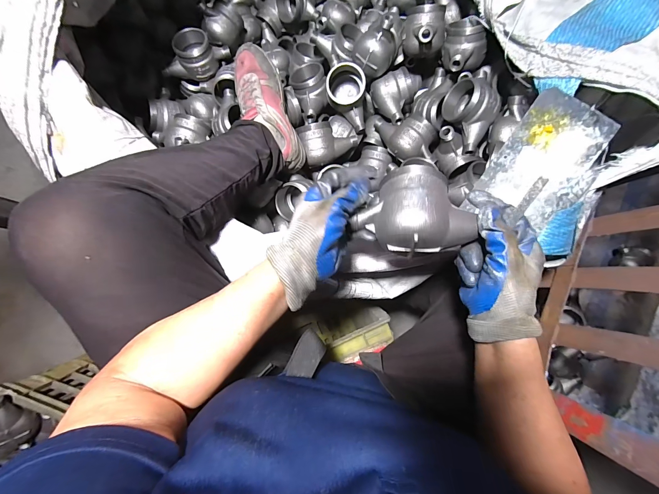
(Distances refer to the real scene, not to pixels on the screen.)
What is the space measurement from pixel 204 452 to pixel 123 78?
74.2 cm

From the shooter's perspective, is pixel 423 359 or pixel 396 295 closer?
pixel 423 359

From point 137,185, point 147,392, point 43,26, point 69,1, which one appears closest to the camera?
point 147,392

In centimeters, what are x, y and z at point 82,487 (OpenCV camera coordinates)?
(-13.0, 12.7, 15.6)

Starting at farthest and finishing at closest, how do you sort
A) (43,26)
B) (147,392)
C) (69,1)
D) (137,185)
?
(69,1) > (43,26) > (137,185) > (147,392)

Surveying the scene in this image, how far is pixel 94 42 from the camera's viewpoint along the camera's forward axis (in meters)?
0.571

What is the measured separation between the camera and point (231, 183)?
0.419m

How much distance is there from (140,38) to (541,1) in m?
0.768

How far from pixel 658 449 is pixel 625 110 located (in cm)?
52.7

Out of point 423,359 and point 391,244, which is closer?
point 391,244

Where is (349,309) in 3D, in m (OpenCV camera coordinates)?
(0.063, 0.196, 0.925)

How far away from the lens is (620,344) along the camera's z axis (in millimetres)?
418

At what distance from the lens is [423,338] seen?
45.5 centimetres

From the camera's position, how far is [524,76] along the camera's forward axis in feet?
1.588

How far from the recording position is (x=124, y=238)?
278 millimetres

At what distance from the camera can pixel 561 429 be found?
0.280 metres

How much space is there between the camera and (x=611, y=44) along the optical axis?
0.421m

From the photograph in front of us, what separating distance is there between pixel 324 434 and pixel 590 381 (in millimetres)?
1107

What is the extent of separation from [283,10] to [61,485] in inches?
36.99

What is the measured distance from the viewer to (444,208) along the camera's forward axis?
0.304 meters

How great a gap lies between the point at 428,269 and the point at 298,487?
0.398 meters

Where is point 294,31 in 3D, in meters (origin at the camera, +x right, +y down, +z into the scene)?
(-0.096, -0.585, 0.806)

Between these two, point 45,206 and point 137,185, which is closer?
point 45,206
